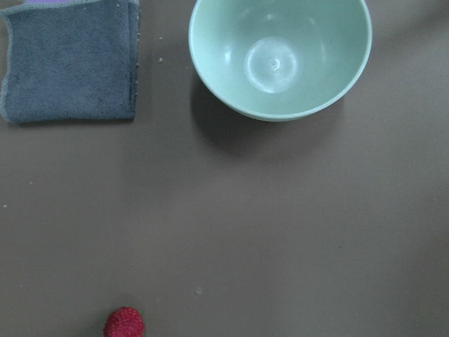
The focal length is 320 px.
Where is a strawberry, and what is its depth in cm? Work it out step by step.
Pixel: (125, 322)
Endpoints: (106, 321), (142, 321)
Size in the image = 142 - 106 = 36 px
True size ≈ 2.7 cm
Distance from the camera = focal length * true size / size in the image = 320 * 2.7 / 36 = 24.0 cm
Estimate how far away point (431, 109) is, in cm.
28.0
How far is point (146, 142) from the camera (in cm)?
29.6
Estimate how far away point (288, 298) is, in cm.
26.8
